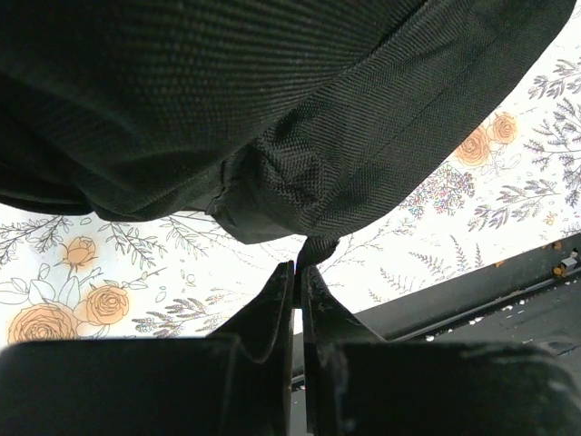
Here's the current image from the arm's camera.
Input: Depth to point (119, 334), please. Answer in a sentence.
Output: I'd say 26.6 cm.
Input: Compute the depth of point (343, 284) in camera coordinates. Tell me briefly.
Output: 30.6 cm.
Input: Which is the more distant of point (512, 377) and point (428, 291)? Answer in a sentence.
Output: The more distant is point (428, 291).
